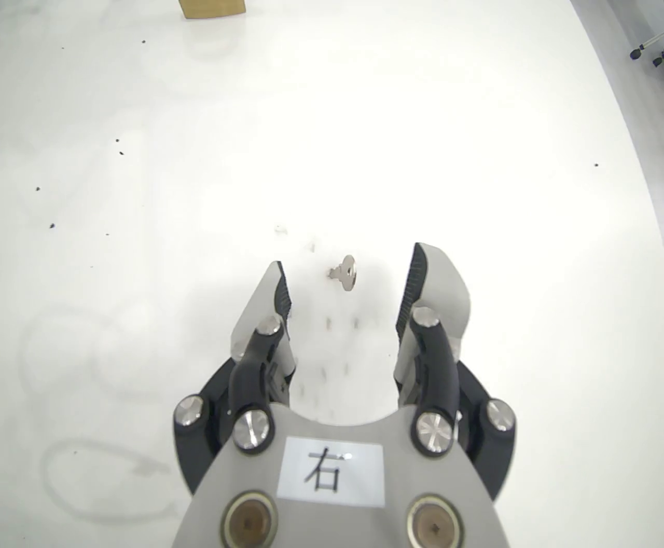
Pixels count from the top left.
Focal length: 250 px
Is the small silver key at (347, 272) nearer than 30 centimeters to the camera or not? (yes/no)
yes
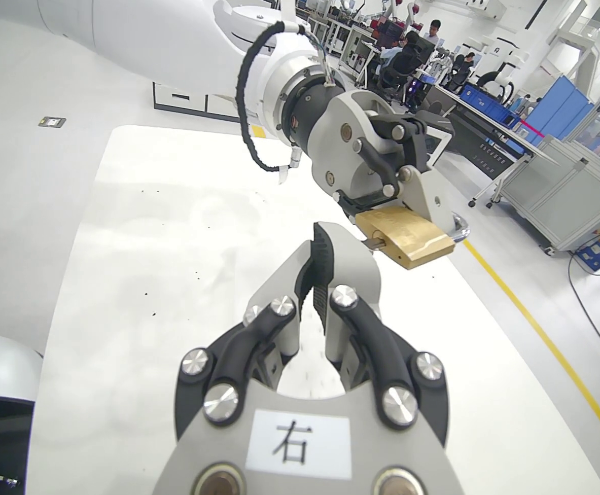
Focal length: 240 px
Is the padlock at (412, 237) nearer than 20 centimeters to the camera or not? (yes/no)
yes
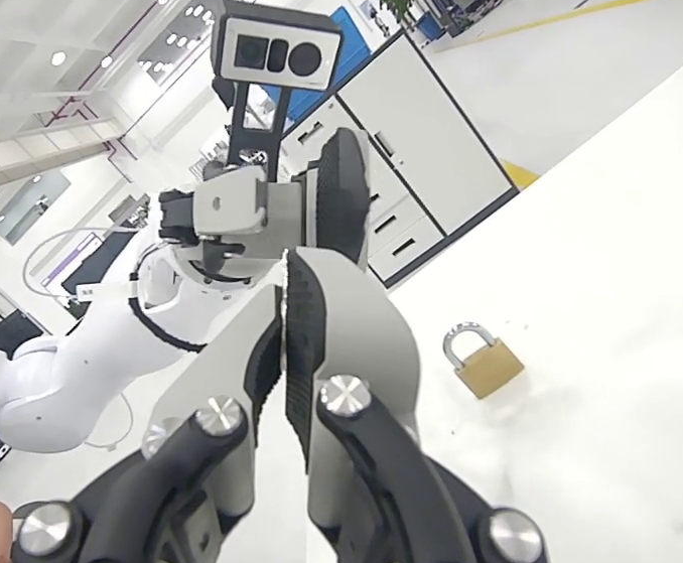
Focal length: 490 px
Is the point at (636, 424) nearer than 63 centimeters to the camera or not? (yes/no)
yes
